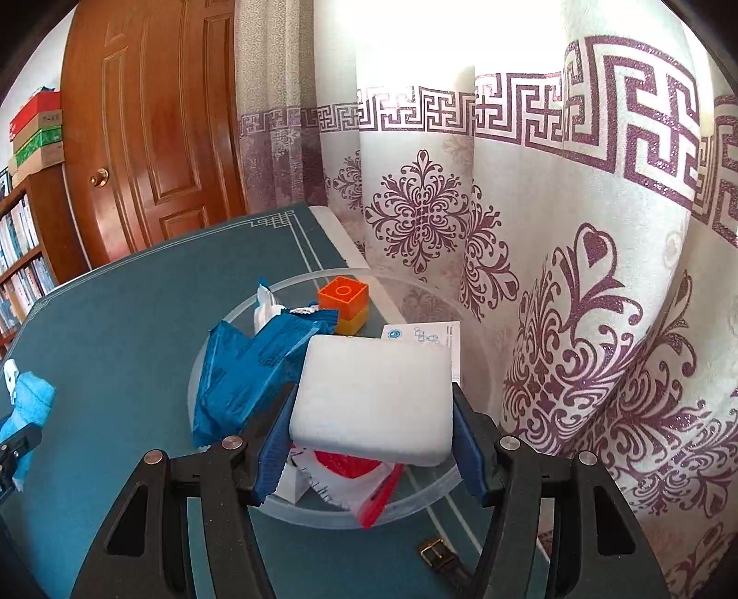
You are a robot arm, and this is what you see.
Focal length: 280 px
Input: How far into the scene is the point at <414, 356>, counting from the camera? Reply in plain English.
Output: Looks like 4.1 inches.
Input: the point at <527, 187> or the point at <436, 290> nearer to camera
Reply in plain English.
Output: I'd say the point at <527, 187>.
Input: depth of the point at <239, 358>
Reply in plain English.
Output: 5.8 inches or so.
